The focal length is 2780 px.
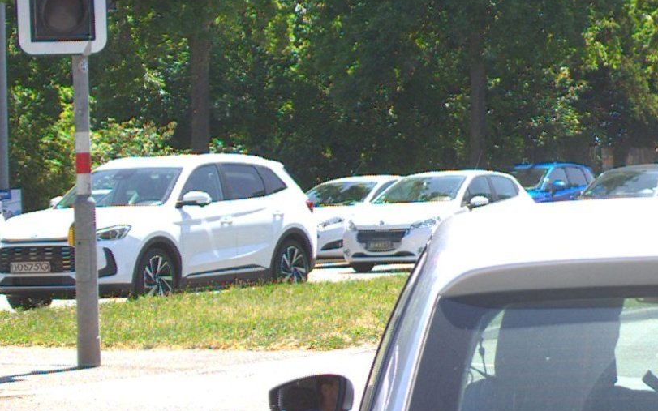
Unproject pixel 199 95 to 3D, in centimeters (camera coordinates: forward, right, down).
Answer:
(5846, -271, -229)

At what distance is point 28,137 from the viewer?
42.6 m

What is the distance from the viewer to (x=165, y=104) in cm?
5874

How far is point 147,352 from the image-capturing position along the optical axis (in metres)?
22.1

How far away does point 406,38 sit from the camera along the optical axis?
53299 millimetres

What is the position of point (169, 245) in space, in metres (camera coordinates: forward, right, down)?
(28.43, -1.61, 0.41)

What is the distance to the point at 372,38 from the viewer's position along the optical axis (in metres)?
55.0

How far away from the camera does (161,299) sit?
26.8 metres

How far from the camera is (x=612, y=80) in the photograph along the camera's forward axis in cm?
7631

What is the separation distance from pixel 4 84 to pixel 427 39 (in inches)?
412

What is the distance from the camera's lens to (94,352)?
22.4 meters

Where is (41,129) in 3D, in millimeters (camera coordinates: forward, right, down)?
(51296, -5265, -1394)

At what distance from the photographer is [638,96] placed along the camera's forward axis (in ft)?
260
